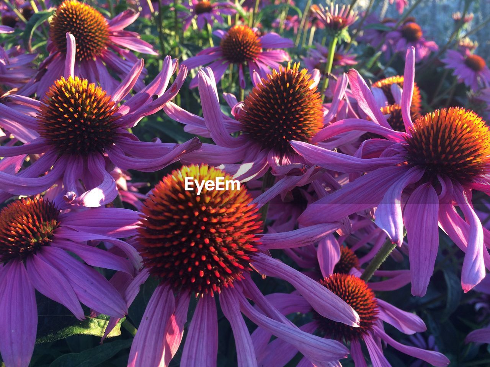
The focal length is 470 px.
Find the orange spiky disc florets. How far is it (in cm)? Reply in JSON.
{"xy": [198, 232], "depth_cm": 14.9}
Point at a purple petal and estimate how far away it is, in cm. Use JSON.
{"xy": [309, 289], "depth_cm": 15.7}
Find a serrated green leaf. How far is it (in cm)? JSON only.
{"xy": [82, 329], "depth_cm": 16.8}
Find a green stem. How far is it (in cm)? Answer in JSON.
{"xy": [329, 65], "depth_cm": 30.7}
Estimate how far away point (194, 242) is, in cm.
15.0
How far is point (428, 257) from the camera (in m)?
0.162
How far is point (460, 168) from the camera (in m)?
0.179
